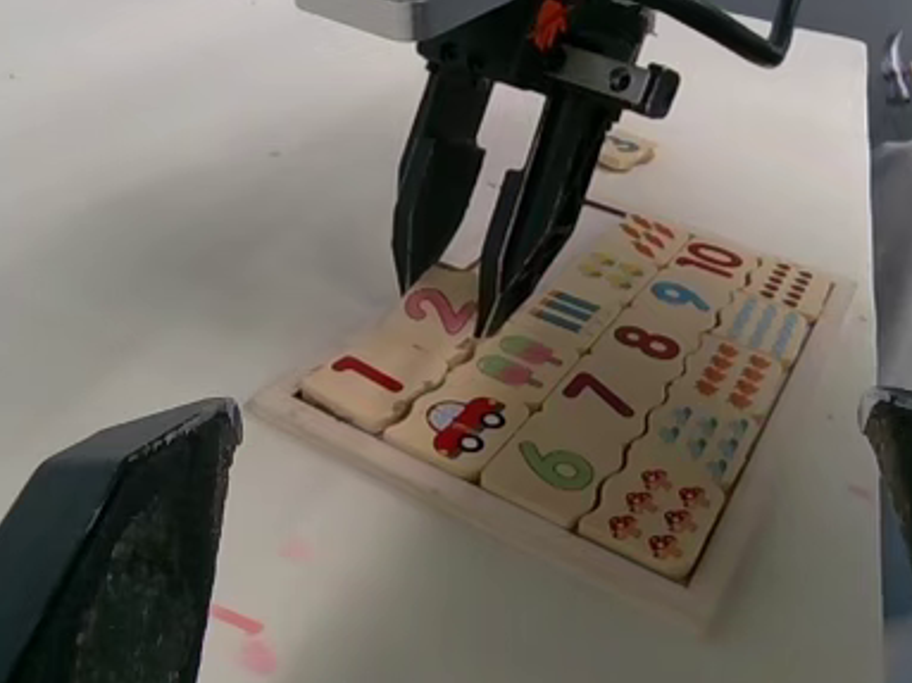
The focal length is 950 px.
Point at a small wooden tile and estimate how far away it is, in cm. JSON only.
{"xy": [756, 322], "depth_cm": 32.4}
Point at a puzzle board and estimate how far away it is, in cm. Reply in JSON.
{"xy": [613, 434], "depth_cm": 26.2}
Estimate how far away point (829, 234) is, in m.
0.410
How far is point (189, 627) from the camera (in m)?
0.087
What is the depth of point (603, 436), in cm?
26.1
